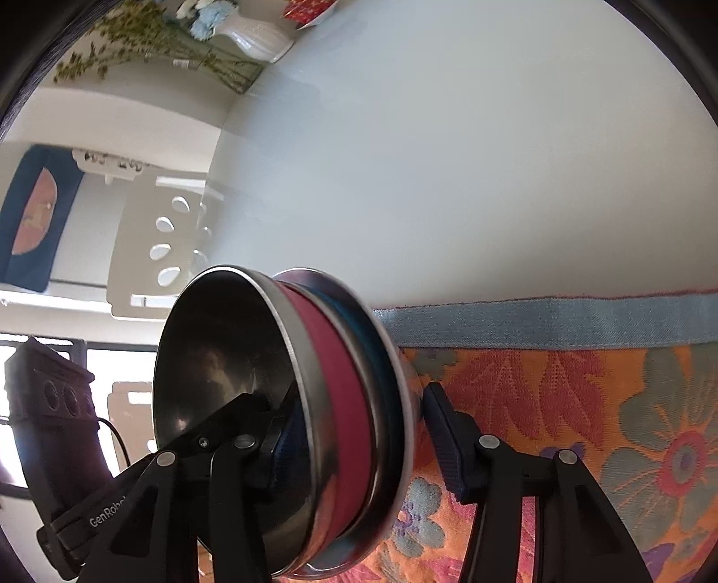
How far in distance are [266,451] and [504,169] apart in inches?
7.50

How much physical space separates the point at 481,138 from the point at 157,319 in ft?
1.862

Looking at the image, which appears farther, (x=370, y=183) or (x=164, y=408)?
(x=370, y=183)

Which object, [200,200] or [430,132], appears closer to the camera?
[430,132]

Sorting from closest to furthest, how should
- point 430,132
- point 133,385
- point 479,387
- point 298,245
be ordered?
point 479,387, point 430,132, point 298,245, point 133,385

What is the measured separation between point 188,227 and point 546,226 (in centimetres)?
60.5

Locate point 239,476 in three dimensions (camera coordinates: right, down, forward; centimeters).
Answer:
(-3.2, 4.4, 6.1)

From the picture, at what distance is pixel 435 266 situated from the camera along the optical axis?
16.8 centimetres

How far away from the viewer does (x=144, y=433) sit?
15.63 inches

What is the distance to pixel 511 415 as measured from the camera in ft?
0.389

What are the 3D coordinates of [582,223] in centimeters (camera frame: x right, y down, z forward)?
(12.0, -4.9, 10.8)

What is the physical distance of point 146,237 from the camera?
43.2 centimetres

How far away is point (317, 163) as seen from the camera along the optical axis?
10.18 inches

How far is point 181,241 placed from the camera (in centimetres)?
47.5

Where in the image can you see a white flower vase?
[255, 32]

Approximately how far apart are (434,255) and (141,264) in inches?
21.61

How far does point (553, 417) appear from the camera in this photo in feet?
0.341

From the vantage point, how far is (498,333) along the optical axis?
0.432 ft
